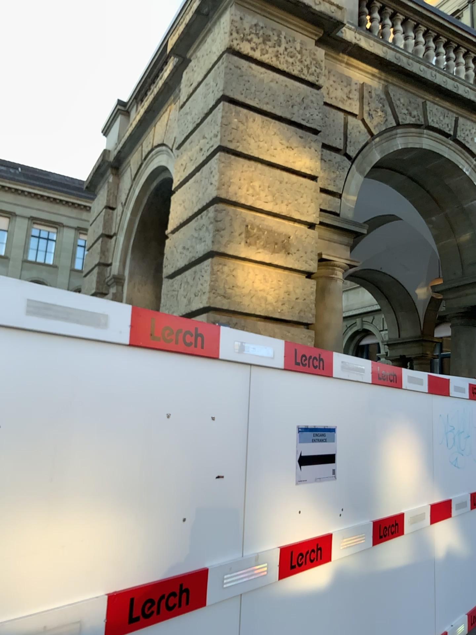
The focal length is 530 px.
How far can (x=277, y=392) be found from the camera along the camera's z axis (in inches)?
105

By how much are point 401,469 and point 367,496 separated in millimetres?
528

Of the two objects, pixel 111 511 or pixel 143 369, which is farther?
pixel 143 369

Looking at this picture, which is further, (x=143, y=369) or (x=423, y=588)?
(x=423, y=588)

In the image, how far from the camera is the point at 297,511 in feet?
8.91

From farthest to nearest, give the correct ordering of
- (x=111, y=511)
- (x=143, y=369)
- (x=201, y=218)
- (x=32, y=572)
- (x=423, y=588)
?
(x=201, y=218), (x=423, y=588), (x=143, y=369), (x=111, y=511), (x=32, y=572)

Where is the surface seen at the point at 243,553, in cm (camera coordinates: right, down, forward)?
(3, 108, 237)

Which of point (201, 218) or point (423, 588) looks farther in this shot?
point (201, 218)

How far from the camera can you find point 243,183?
497 cm

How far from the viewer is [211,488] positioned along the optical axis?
225cm

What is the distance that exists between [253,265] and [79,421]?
326cm

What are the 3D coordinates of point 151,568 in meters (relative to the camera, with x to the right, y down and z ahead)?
(-0.32, 0.95, 1.97)

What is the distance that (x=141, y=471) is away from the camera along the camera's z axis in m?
1.97

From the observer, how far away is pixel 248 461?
8.04ft

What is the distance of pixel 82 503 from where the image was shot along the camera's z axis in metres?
1.77

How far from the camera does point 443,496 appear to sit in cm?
429

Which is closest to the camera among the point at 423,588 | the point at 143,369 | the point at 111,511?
the point at 111,511

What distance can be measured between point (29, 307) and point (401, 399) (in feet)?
9.36

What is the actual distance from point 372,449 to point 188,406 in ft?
5.48

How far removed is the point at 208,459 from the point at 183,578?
18.0 inches

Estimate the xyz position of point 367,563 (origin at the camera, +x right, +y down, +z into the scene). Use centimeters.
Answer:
(79, 153, 324)

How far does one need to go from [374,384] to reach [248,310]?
1.60 metres

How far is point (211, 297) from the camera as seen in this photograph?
4691 millimetres
